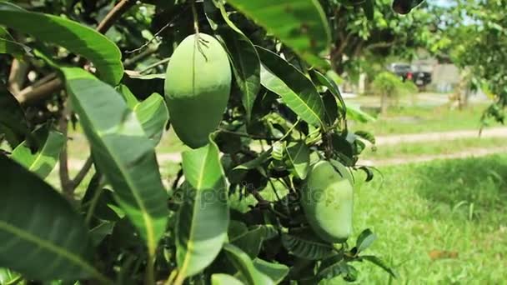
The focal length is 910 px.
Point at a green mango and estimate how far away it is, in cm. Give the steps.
Location: (198, 88)
Edge pixels: (192, 147), (203, 33)
Size in pixels = √((203 − 192)² + (147 − 33)²) = 115 px
Physical size ≈ 12.0 cm
Distance from the camera = focal length × physical size / size in pixels = 910 × 12.0 / 115 = 95.0 cm
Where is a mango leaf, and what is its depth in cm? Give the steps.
Location: (120, 152)
Edge pixels: (75, 67), (160, 236)
Size in pixels = √((160 − 75)² + (236 − 67)²) = 189 px
Physical size ≈ 16.6 cm
Distance from the camera = focal length × physical size / size in pixels = 910 × 16.6 / 189 = 79.9 cm
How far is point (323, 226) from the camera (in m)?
1.058
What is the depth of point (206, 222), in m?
0.843
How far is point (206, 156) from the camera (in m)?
0.870
